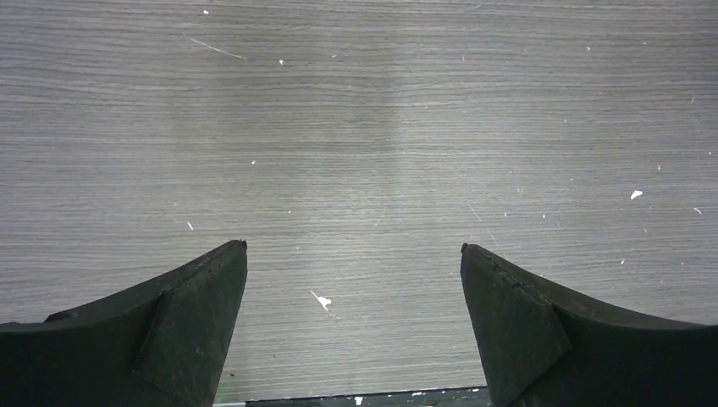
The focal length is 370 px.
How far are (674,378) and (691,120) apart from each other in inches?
13.44

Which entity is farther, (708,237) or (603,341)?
(708,237)

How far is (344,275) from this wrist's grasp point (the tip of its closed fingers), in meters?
0.158

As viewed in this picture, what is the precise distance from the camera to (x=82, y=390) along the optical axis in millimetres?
62

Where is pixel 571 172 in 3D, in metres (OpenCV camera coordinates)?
(0.173, -0.027, 0.296)

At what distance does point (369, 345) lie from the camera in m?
0.324

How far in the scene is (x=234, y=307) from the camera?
0.438ft

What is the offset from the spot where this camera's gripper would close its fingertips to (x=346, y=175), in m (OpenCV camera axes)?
(-0.007, -0.040, 0.128)

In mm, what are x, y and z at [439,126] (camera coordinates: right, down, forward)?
(61, -59, 274)

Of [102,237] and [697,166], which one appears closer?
[102,237]

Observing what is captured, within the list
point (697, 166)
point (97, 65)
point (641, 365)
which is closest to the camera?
point (641, 365)

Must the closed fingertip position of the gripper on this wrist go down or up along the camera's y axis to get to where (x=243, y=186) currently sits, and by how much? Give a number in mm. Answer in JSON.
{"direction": "up", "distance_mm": 33}

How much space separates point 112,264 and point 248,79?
17.7 cm

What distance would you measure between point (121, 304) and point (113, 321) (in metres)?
0.016

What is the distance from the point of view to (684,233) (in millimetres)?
324

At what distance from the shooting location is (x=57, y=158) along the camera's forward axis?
25.2 centimetres

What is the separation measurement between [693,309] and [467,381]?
23.1 cm

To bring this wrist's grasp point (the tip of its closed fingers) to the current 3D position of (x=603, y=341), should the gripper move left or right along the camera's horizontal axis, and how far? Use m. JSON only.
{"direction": "right", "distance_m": 0.045}

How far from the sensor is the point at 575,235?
313 millimetres

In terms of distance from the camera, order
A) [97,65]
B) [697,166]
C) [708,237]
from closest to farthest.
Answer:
[97,65], [697,166], [708,237]

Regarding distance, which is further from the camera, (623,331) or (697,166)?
(697,166)

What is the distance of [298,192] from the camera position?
27.7cm

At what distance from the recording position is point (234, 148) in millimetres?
263

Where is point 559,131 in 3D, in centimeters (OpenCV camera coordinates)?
(15.7, -5.9, 28.4)

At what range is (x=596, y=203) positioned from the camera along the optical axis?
30.6 centimetres

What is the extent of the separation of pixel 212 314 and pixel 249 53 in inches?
7.57

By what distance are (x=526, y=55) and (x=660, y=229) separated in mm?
203
